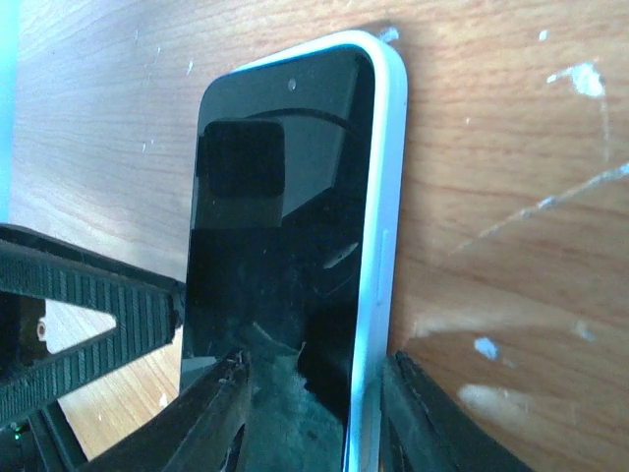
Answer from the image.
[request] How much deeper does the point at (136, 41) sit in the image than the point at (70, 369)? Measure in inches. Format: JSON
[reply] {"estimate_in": 4.2}
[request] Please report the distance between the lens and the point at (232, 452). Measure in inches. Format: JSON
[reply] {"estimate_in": 3.2}
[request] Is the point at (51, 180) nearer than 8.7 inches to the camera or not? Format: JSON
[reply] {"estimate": false}
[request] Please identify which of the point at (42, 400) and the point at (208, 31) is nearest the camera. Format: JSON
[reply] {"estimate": "point at (42, 400)"}
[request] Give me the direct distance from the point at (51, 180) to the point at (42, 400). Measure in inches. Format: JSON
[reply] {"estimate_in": 11.4}
